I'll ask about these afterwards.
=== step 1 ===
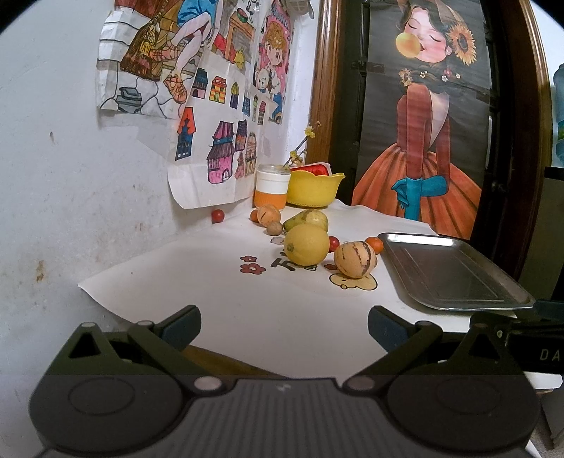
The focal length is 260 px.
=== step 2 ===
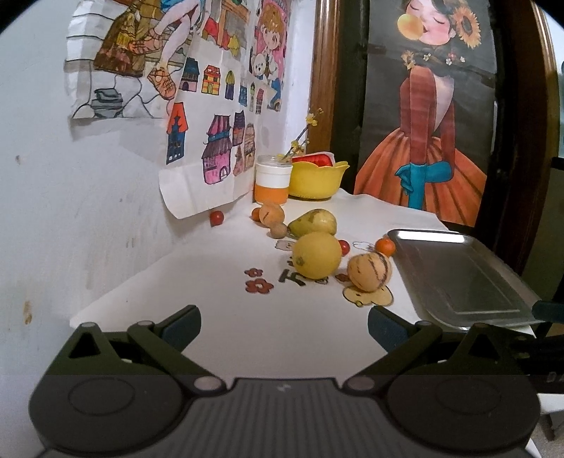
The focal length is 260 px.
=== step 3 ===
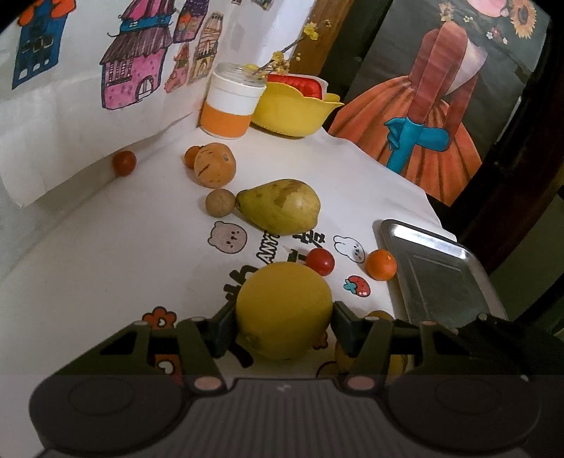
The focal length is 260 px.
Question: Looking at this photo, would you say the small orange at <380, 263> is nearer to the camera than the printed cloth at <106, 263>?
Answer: no

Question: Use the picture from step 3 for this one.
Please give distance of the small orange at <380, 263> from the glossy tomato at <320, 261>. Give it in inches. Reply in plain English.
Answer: The distance from the small orange at <380, 263> to the glossy tomato at <320, 261> is 2.8 in.

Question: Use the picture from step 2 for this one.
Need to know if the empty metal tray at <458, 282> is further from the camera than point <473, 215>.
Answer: no

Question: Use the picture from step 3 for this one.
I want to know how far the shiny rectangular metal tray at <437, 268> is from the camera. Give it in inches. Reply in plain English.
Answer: Seen from the camera, the shiny rectangular metal tray at <437, 268> lies at a depth of 12.3 in.

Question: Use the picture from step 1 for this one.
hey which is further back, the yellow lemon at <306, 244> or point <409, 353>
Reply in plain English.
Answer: When the yellow lemon at <306, 244> and point <409, 353> are compared by camera distance, the farther is the yellow lemon at <306, 244>.

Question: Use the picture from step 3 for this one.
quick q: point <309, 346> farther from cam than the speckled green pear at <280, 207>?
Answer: no

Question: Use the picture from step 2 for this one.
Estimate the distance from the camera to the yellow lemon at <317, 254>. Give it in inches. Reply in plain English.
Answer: The depth of the yellow lemon at <317, 254> is 11.2 in.

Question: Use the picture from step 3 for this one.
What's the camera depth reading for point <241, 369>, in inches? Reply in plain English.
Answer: Along the camera's viewing axis, point <241, 369> is 5.6 in out.

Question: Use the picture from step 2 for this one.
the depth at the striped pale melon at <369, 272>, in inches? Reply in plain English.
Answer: From the lens, the striped pale melon at <369, 272> is about 10.5 in away.

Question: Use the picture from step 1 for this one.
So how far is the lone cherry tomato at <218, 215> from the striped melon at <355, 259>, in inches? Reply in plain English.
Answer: Between the lone cherry tomato at <218, 215> and the striped melon at <355, 259>, the distance is 10.6 in.

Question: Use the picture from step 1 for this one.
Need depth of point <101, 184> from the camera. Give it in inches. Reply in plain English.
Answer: The range from the camera to point <101, 184> is 8.7 in.

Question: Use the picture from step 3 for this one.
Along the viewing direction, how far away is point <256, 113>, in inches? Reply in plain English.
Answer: Point <256, 113> appears at a camera distance of 16.3 in.

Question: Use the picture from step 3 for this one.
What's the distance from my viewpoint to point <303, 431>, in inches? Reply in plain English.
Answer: Point <303, 431> appears at a camera distance of 1.7 in.

